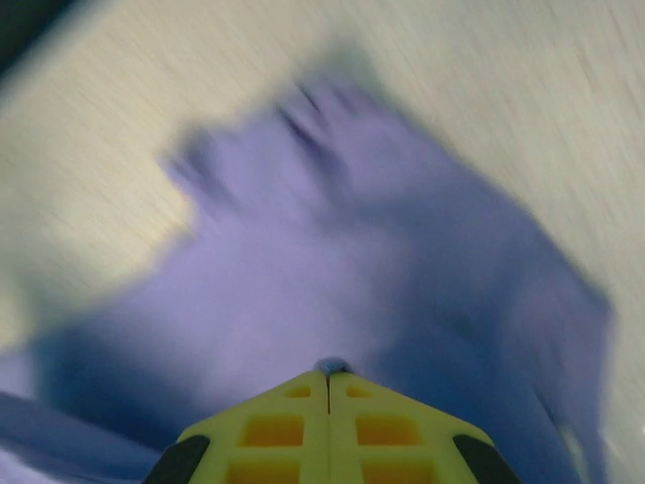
<question>Work out how far the point at x=297, y=366 is from the camera's viewpoint. Give it in m. A rough figure will do.</question>
<answer>0.30 m.</answer>
<question>Is the camera more than 0.7 m away from the point at x=16, y=108?</question>
<answer>No.</answer>
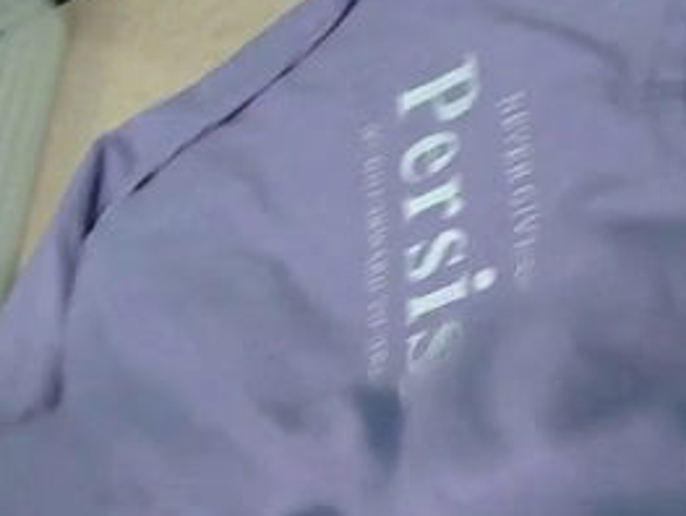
<question>Work out how far the point at x=416, y=418 is from the camera's viewpoint. Give it in m. A rough figure will do.</question>
<answer>0.44 m.</answer>
<question>Is the camera more than 0.2 m away from the point at x=588, y=27?</question>
<answer>Yes.</answer>
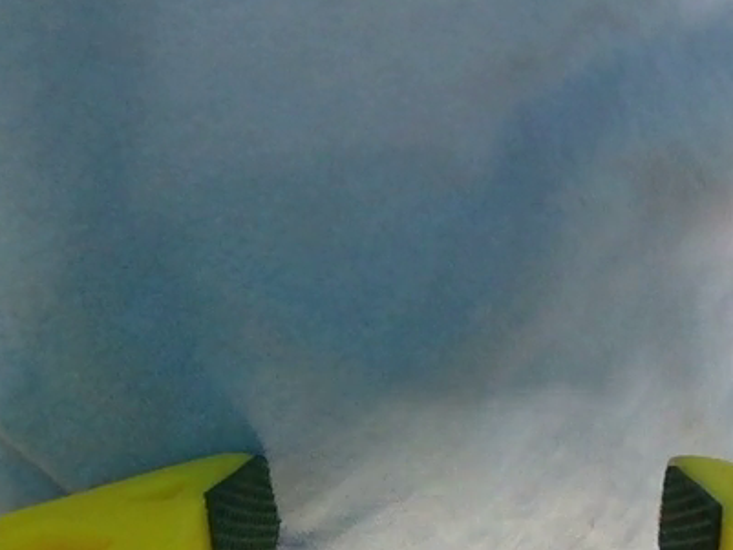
<question>Work out how far the point at x=521, y=77 is from the camera's viewpoint. Give it in m. A rough figure will do.</question>
<answer>0.09 m.</answer>
<question>Is the camera more than 0.08 m away from the point at x=483, y=486?</question>
<answer>Yes.</answer>
